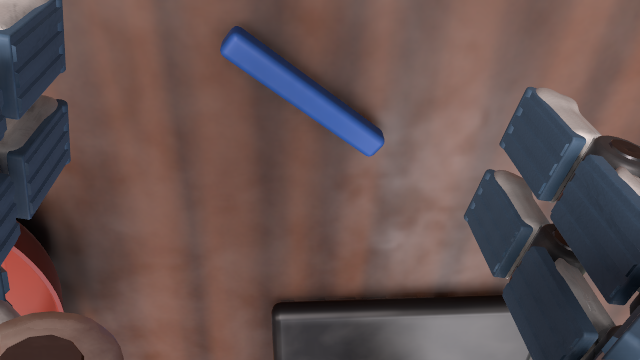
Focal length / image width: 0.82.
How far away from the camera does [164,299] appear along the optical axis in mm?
403

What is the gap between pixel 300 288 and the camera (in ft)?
1.329

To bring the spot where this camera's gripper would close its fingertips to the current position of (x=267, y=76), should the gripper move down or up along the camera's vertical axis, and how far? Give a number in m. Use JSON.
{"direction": "up", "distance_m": 0.040}

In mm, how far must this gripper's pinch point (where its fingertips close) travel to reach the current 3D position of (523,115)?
63

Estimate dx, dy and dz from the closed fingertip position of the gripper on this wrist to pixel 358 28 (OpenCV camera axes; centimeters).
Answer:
(2.8, -6.7, 14.0)

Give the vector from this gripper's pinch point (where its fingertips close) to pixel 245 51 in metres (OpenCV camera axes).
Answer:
(-0.032, -0.051, 0.127)

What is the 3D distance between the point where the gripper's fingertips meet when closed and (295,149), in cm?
18.3

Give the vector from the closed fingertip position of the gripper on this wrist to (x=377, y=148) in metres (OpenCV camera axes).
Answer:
(0.041, -0.003, 0.168)

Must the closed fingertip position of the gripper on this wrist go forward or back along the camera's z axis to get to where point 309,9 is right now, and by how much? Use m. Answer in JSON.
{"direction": "forward", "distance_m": 0.132}

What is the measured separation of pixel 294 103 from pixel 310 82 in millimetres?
15

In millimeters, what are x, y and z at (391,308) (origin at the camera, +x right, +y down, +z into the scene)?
(55, 98, 404)

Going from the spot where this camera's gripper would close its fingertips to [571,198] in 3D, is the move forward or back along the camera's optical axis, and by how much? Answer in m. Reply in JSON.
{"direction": "back", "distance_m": 0.028}

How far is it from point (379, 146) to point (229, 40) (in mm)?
106

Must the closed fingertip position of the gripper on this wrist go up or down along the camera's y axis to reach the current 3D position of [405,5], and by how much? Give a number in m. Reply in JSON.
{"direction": "up", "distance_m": 0.077}

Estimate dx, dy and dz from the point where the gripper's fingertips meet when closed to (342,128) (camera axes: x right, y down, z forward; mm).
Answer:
(20, -14, 158)

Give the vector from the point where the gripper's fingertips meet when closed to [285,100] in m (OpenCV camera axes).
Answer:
(-0.013, -0.031, 0.163)

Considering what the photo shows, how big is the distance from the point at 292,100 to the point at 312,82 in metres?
0.016

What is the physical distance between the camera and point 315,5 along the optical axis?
0.279 metres

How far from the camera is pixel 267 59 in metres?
0.279

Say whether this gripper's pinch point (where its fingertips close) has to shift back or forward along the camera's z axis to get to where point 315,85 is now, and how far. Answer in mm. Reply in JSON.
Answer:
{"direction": "forward", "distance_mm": 148}
